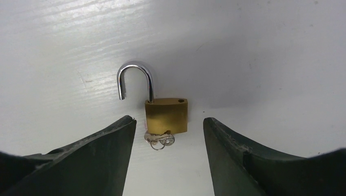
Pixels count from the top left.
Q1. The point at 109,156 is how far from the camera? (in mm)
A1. The point at 109,156 sits about 90 millimeters away.

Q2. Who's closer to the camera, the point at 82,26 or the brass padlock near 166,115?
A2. Should be the point at 82,26.

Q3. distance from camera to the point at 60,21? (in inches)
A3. Its depth is about 5.0 inches.

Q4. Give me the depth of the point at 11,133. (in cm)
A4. That's 17.1 centimeters.

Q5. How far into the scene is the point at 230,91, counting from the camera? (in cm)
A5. Depth: 16.0 centimeters.

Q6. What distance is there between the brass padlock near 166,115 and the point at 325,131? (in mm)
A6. I get 175 millimeters.

